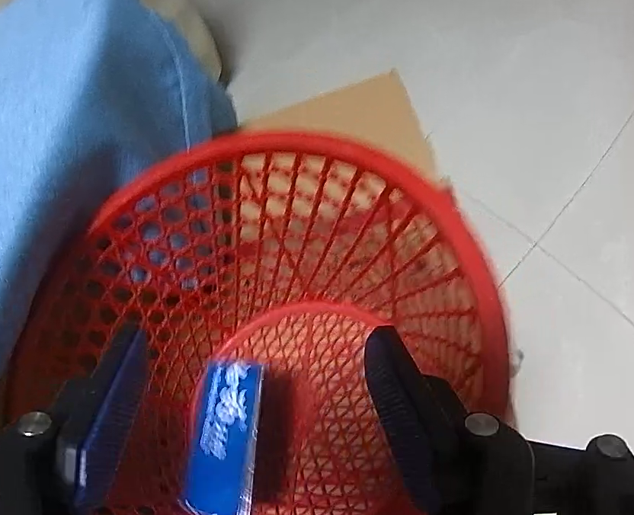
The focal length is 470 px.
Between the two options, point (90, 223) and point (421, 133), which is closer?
point (90, 223)

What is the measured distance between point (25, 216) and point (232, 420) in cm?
14.7

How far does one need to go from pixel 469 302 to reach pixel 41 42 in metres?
0.398

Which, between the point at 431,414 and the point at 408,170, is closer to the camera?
the point at 431,414

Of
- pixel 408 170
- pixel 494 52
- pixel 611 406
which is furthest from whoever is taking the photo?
pixel 494 52

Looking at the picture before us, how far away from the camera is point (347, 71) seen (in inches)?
44.00

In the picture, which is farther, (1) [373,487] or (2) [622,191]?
(2) [622,191]

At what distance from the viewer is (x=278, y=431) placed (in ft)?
0.950

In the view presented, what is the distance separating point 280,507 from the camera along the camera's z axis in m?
0.261

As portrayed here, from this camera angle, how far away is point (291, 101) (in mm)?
1134

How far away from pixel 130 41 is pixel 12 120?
0.106 meters

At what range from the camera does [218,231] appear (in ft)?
0.920

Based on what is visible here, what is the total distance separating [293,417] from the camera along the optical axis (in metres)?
0.292

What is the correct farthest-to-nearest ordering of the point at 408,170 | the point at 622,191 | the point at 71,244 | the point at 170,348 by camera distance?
the point at 622,191 > the point at 170,348 > the point at 71,244 > the point at 408,170

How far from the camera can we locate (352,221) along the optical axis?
9.74 inches

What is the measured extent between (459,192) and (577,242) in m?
0.245

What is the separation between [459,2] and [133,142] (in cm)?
116.0

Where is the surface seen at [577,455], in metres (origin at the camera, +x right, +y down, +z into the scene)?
(0.053, 0.040, 0.078)

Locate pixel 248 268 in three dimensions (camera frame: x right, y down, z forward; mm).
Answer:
(-45, 8, 307)

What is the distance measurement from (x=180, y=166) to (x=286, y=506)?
0.212 m

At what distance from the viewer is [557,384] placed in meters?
0.630

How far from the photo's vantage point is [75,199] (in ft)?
0.751

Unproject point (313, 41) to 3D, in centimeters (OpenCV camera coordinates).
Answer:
(0.3, -60.7, 122.9)
